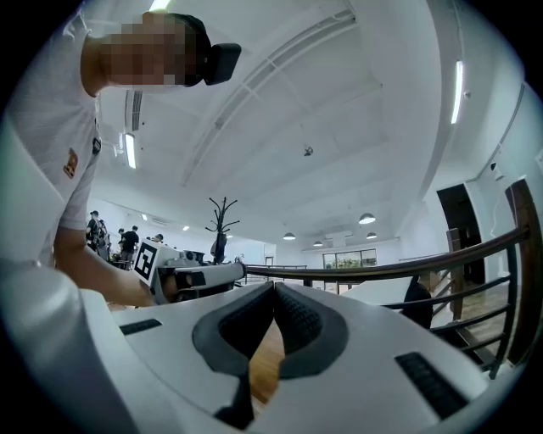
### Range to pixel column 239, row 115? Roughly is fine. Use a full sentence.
The depth of pixel column 239, row 115 is 241 centimetres.

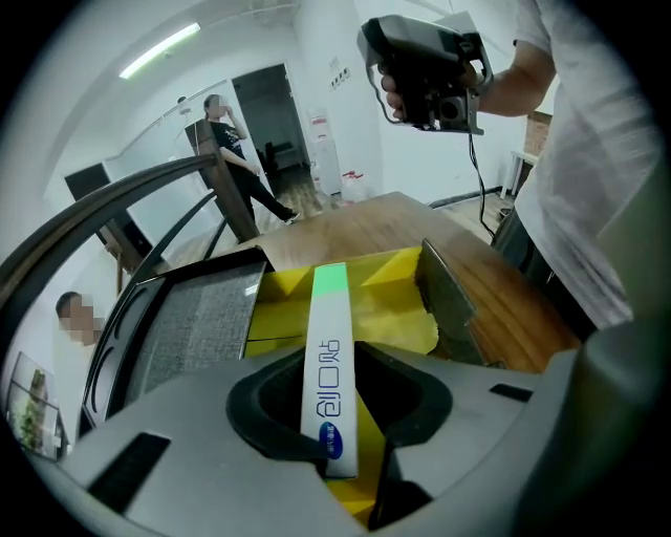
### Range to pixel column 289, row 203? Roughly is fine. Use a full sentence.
The depth of pixel column 289, row 203 is 281 centimetres.

